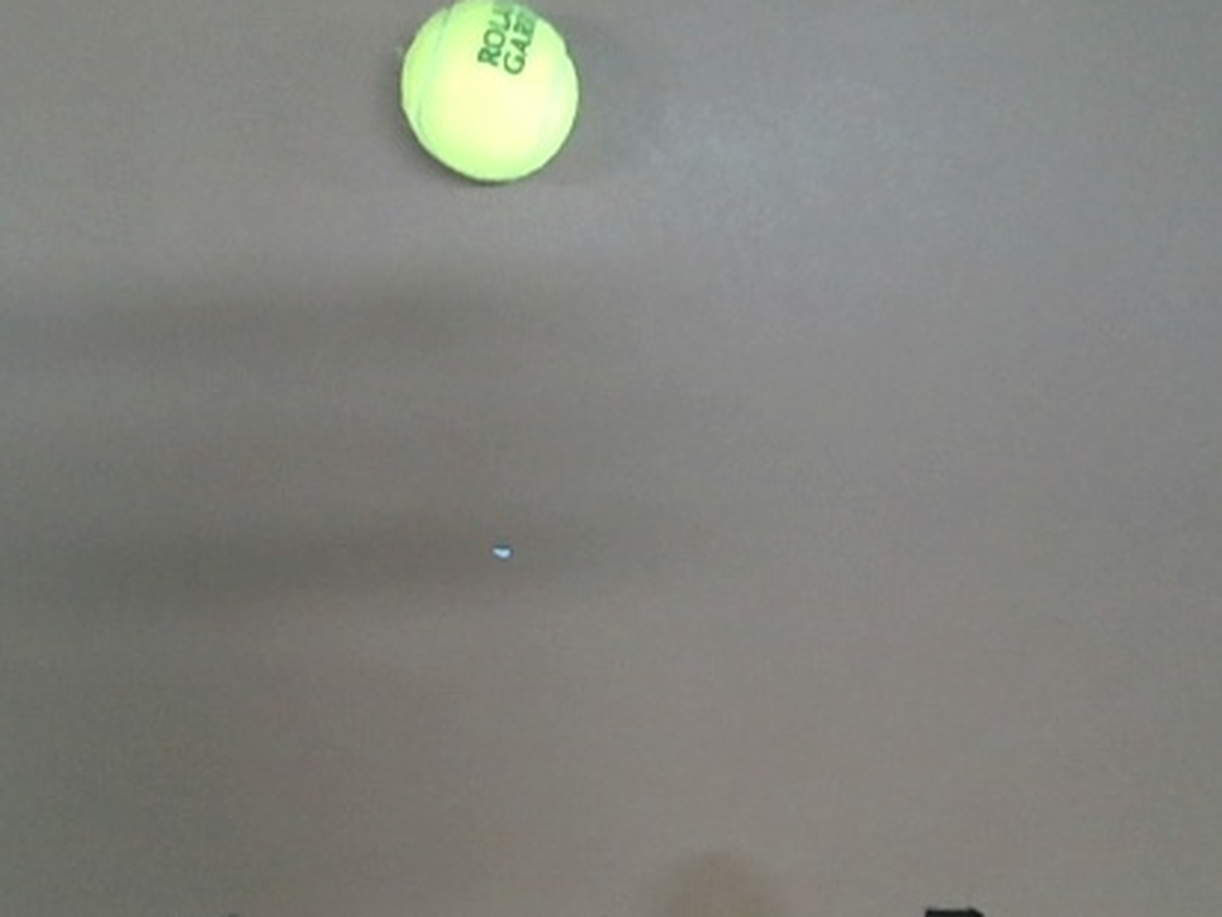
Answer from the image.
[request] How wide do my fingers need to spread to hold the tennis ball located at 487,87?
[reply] 6.7 cm.
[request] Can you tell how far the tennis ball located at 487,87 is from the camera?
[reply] 42.8 cm.
